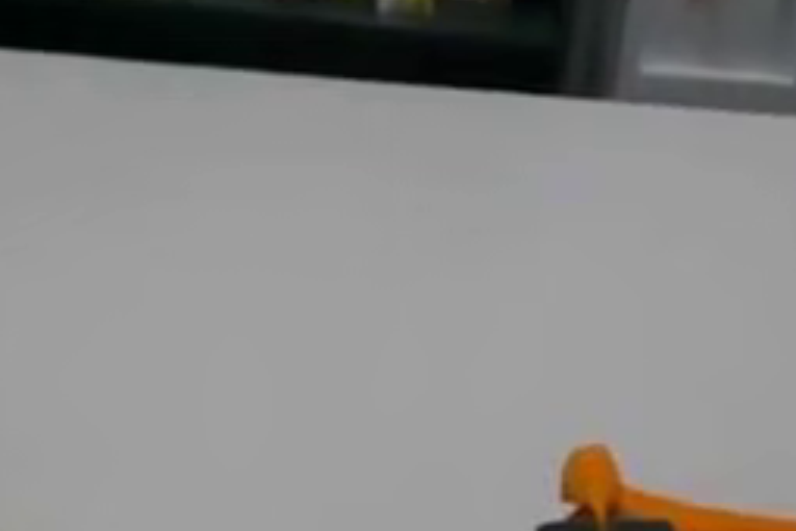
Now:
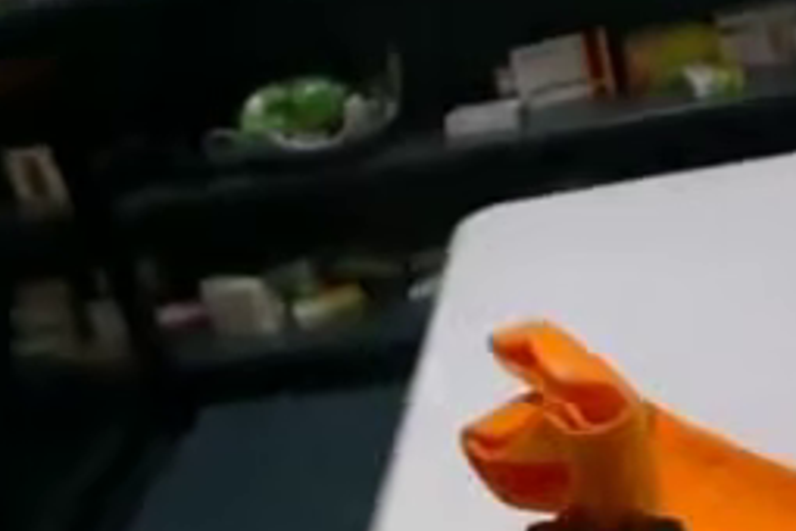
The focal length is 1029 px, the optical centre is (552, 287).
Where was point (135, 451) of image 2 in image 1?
out of view
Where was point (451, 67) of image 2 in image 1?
out of view
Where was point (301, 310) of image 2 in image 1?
out of view
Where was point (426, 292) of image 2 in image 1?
hidden
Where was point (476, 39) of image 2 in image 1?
out of view
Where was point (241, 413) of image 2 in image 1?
out of view
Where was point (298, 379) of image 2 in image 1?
out of view
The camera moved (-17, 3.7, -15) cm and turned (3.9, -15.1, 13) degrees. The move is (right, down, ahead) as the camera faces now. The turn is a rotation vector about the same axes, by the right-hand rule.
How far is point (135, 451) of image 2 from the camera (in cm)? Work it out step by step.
In image 1: out of view, so can't triangulate
Depth ≈ 203.5 cm
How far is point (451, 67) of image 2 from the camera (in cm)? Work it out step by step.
In image 1: out of view, so can't triangulate
Depth ≈ 199.3 cm
